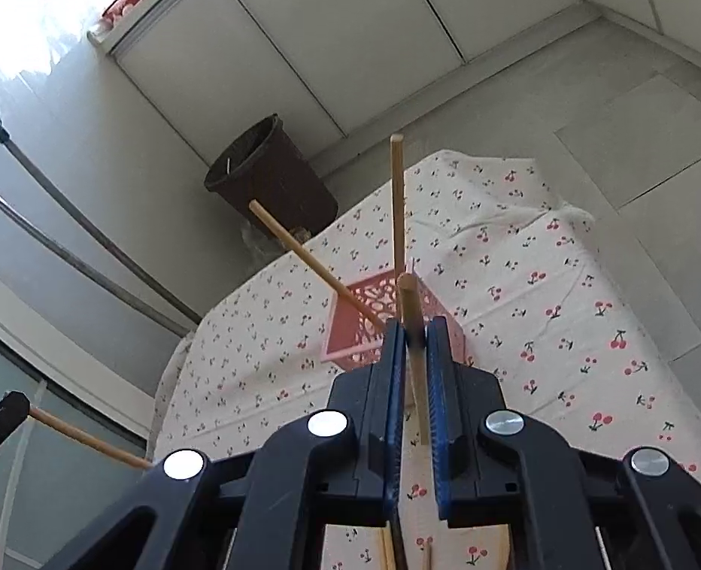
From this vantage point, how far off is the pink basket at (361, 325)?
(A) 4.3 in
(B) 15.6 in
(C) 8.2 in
B
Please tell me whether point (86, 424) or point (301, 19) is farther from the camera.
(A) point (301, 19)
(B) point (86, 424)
A
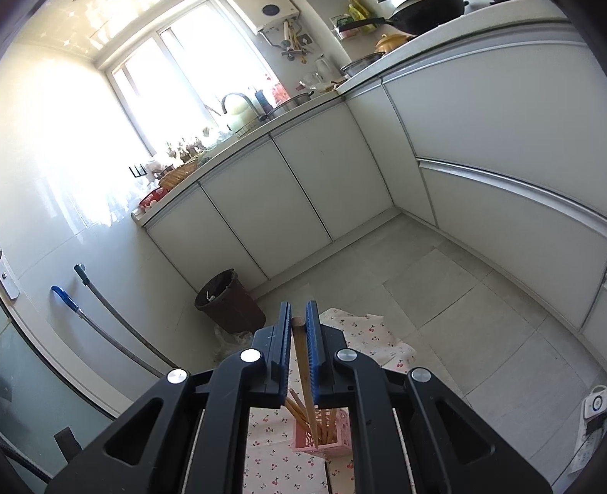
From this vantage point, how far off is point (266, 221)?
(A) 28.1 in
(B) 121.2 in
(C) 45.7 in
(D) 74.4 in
C
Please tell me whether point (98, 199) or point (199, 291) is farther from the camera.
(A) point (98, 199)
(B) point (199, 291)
B
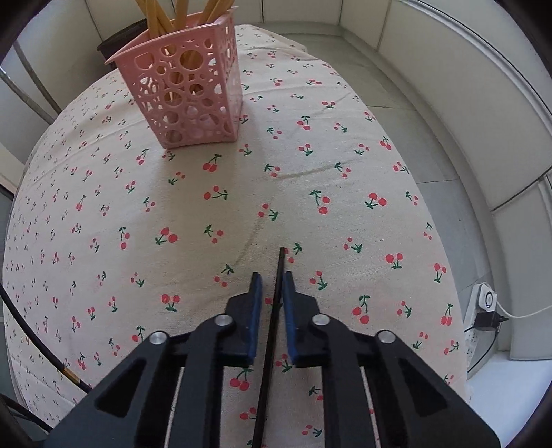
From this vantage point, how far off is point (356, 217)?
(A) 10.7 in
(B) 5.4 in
B
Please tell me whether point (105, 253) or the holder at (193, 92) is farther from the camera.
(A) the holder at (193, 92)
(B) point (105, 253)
B
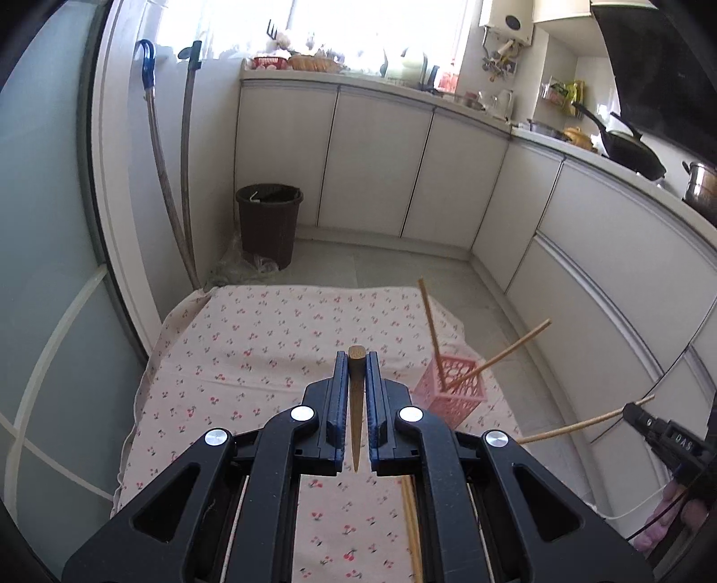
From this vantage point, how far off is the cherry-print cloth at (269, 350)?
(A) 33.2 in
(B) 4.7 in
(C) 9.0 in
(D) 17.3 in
D
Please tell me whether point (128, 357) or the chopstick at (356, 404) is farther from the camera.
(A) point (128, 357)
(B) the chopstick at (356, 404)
A
